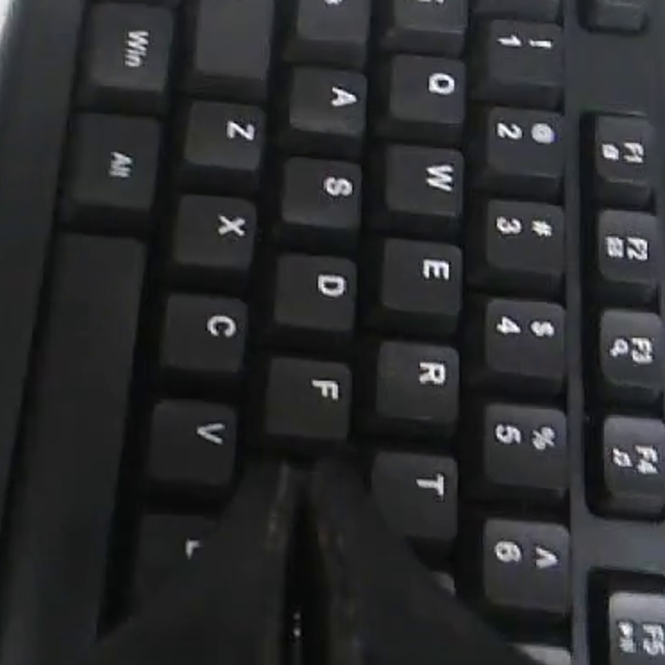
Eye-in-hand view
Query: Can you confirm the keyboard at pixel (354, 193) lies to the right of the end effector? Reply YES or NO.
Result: YES
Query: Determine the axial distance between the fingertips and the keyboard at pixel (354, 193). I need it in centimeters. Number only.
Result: 6.1
